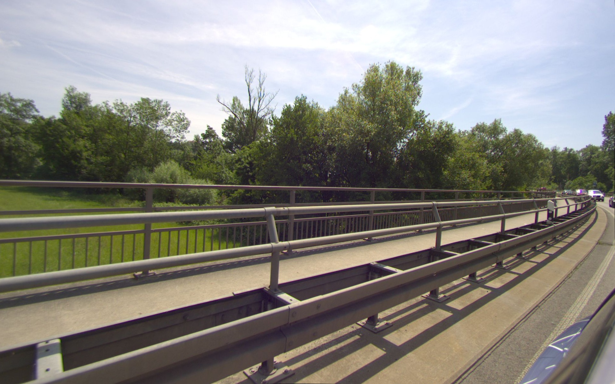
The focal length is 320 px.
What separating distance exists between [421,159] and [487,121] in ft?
141

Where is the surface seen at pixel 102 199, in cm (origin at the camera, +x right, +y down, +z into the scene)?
(-3362, 178, 5313)

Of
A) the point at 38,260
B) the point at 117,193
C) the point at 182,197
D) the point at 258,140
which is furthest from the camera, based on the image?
the point at 117,193

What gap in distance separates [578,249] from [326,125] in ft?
66.4

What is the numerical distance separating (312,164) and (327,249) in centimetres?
677

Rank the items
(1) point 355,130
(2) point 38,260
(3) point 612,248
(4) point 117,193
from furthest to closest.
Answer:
(4) point 117,193
(1) point 355,130
(2) point 38,260
(3) point 612,248

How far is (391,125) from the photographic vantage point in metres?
25.3

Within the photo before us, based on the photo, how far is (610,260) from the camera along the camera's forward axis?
6.90m

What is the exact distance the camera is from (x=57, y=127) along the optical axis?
64381mm

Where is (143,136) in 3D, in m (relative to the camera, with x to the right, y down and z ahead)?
(-32.08, -10.05, 63.74)

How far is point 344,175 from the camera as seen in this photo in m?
26.6

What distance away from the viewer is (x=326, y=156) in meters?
25.7

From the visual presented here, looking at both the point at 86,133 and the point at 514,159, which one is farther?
the point at 86,133

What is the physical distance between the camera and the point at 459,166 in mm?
25620

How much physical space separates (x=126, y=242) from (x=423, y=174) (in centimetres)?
2293

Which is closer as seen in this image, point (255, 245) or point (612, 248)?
point (612, 248)

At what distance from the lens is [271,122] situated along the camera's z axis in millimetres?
26625

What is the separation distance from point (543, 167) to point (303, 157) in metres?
48.9

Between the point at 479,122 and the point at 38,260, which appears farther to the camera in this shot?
the point at 479,122

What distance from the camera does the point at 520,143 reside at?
50119 mm

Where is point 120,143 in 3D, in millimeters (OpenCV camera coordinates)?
(-35069, -8246, 61015)

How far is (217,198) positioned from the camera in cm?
4444

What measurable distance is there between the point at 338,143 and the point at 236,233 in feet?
43.0
